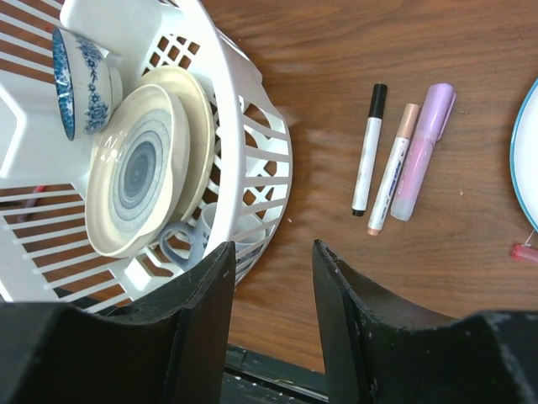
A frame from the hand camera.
Give the horizontal offset in the image from the fingertips to the slim white pen at 395,163.
Answer:
Right 4.3 in
The slotted basket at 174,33, left or right of the fingertips, and how much?
Answer:
Left 4.8 in
By how much should the gripper move forward to bring its tips level with the slim white pen at 395,163?
Answer:
About 5.4 in
